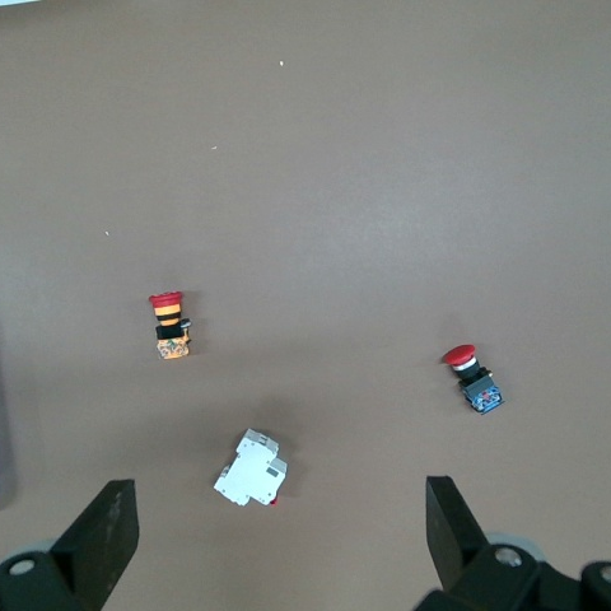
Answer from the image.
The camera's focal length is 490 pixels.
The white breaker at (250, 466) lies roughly 440 millimetres from the fingertips.
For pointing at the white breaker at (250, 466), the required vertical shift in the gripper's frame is down.
